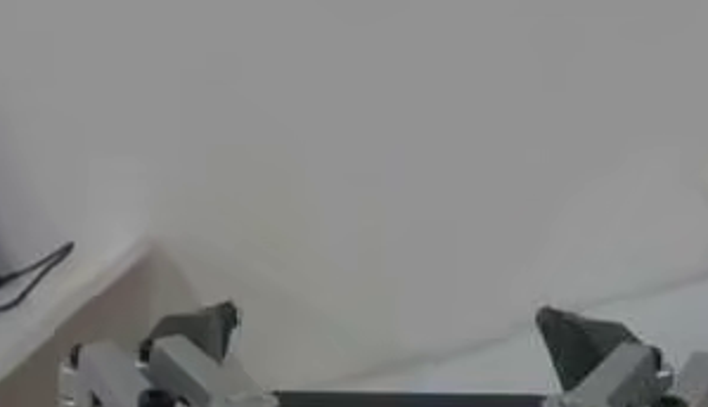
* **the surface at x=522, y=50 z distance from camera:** 65.4 centimeters
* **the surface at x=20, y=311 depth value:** 64.5 centimeters
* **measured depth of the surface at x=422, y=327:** 73.6 centimeters
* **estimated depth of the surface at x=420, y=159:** 69.5 centimeters
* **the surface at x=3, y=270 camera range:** 80.1 centimeters
